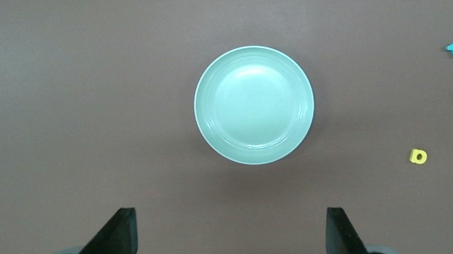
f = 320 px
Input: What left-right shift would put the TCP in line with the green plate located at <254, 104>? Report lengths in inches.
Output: Right: 0.5 in.
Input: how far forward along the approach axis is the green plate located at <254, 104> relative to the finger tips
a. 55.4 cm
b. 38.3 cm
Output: b
